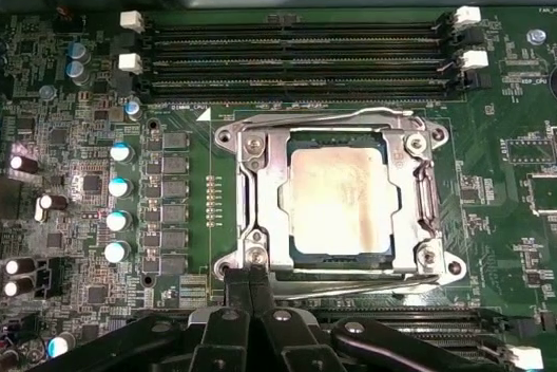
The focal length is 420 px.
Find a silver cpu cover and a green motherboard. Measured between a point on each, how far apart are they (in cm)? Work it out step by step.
Silver cpu cover: at (323, 208), depth ≈ 17.0 cm
Green motherboard: at (499, 164), depth ≈ 18.1 cm
Gap in the image plane ≈ 8.2 cm
Depth gap = 18.1 - 17.0 = 1.1 cm
Distance = √(gap in the image plane² + depth gap²) = √(8.2² + 1.1²) = 8.3 cm
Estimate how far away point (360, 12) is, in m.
0.20
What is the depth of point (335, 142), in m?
0.18
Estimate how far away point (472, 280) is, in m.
0.17
